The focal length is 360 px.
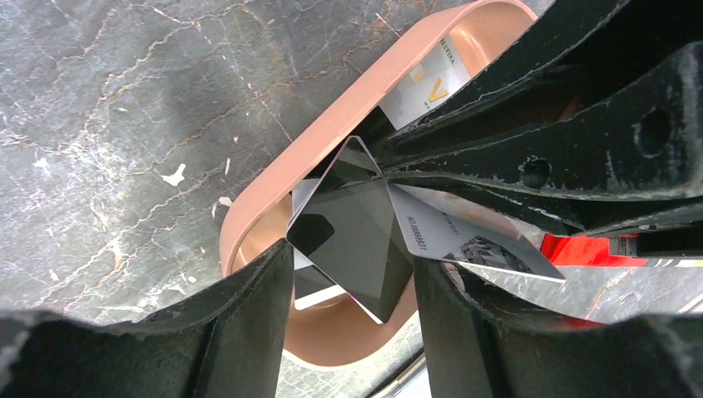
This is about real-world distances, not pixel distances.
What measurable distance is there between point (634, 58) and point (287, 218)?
0.14 m

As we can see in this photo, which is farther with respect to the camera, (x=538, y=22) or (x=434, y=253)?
(x=434, y=253)

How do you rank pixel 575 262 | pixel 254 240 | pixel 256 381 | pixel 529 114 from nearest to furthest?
pixel 256 381, pixel 529 114, pixel 254 240, pixel 575 262

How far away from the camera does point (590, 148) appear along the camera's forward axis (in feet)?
0.24

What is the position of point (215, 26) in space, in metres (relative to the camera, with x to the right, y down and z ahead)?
(-0.059, -0.072, 0.147)

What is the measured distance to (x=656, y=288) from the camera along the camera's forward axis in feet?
1.30

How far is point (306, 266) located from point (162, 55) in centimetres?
10.4

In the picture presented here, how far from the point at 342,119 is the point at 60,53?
0.347 feet

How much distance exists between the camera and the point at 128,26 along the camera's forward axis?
135 mm

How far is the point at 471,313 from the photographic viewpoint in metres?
0.07

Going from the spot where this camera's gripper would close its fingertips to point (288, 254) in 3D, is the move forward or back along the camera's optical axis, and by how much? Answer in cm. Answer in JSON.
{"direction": "back", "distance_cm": 1.8}

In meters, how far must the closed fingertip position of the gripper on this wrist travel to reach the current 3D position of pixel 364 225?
0.01

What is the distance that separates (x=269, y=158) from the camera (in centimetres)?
17.3

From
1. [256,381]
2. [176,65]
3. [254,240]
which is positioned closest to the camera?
[256,381]

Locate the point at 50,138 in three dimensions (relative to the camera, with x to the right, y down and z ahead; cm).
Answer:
(-11.7, -2.4, 13.6)

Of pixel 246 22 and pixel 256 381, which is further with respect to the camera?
pixel 246 22

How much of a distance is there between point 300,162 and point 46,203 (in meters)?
0.10

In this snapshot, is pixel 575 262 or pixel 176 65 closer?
pixel 176 65

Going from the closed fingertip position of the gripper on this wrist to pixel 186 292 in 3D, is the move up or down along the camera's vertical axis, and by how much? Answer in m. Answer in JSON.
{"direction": "down", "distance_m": 0.027}

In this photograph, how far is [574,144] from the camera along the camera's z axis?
3.10 inches

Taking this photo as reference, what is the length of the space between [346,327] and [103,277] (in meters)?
0.12

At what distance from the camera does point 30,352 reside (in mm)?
33

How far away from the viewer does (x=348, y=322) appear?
195mm

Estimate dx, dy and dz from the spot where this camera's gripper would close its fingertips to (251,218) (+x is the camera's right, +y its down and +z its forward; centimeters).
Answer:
(-3.8, -1.2, -1.3)

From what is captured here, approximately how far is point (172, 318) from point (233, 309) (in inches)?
0.48

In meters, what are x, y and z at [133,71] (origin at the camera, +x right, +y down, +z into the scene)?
(-0.089, -0.051, 0.140)

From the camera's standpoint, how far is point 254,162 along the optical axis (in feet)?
0.56
